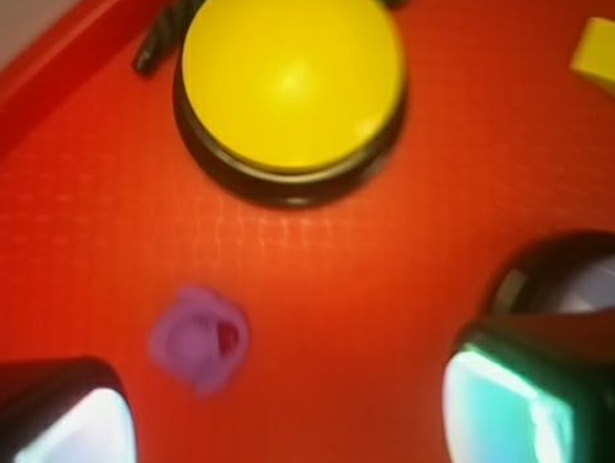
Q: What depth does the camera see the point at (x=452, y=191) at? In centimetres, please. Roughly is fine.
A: 17
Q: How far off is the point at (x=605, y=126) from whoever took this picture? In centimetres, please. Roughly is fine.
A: 17
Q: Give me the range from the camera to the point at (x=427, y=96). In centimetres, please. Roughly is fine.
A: 17
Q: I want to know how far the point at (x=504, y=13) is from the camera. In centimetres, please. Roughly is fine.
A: 17
